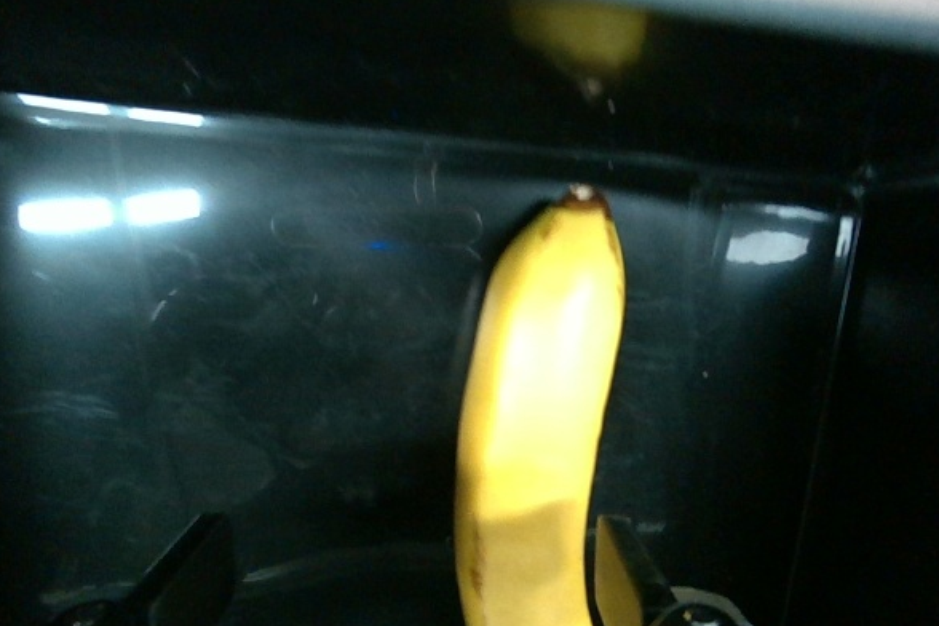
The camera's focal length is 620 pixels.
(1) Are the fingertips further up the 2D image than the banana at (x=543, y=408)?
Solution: No
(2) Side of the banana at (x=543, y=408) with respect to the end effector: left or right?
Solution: Right
